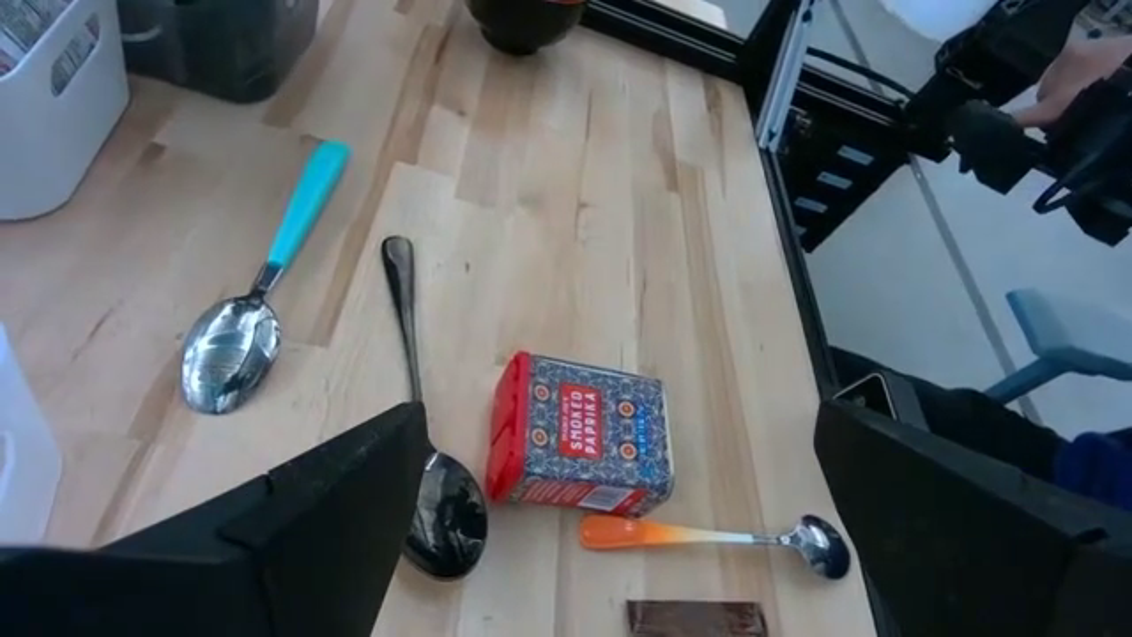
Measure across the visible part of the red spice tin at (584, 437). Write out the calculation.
Actual span ≈ 6.7 cm
Edges: (576, 504), (593, 367)
Span in the image = sqrt((593 - 576)^2 + (504 - 367)^2) = 138 px
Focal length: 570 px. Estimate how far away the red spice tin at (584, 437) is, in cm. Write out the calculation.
Depth = focal length * actual span / span in the image = 570 * 6.7 / 138 = 27.7 cm
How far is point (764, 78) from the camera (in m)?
0.607
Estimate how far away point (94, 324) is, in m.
0.265
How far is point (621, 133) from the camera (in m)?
0.501
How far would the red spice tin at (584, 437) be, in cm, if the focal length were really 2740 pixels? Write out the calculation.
Depth = focal length * actual span / span in the image = 2740 * 6.7 / 138 = 133.0 cm
